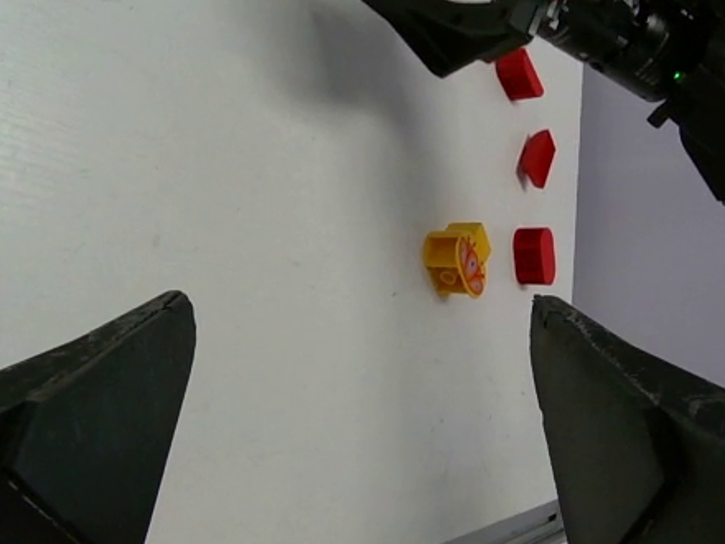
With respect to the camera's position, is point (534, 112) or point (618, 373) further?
point (534, 112)

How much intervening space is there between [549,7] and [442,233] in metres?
0.238

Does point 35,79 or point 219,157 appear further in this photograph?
point 219,157

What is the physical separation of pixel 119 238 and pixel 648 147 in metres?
0.778

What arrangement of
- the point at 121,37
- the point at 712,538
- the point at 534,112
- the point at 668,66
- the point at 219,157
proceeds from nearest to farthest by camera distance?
1. the point at 712,538
2. the point at 121,37
3. the point at 219,157
4. the point at 668,66
5. the point at 534,112

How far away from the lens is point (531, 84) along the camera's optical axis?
65.0cm

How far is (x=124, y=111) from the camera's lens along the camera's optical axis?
0.310m

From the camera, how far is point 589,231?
0.902 metres

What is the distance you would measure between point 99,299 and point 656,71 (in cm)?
34.3

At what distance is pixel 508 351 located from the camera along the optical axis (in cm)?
68.3

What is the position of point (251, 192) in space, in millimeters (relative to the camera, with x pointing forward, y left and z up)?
(379, 65, 47)

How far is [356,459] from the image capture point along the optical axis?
1.541 ft

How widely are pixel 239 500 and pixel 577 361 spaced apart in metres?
0.310

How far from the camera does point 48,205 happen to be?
0.927 ft

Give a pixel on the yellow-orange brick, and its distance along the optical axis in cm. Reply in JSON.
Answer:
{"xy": [457, 259], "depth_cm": 52.2}

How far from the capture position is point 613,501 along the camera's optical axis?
0.095 meters

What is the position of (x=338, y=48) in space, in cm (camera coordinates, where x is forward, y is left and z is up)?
(44.0, 1.6, 15.5)

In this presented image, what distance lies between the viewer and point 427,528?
552mm
